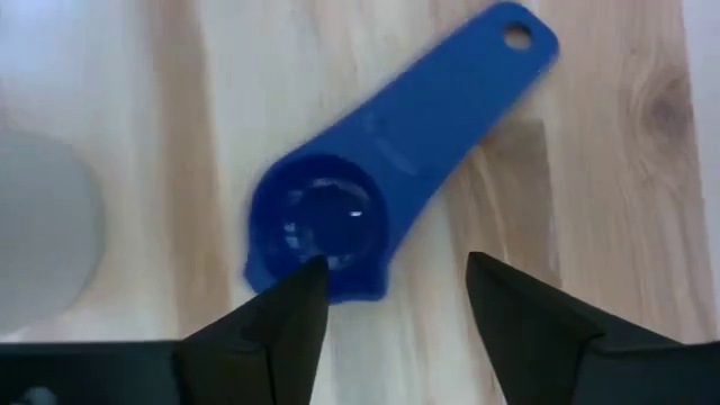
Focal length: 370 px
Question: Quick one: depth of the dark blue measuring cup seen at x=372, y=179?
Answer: Approximately 12.5 cm.

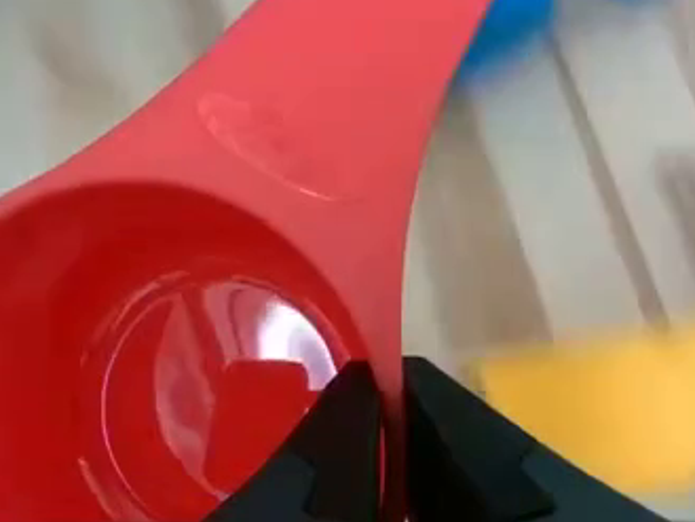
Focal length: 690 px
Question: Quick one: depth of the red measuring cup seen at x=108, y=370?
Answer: Approximately 13.2 cm.

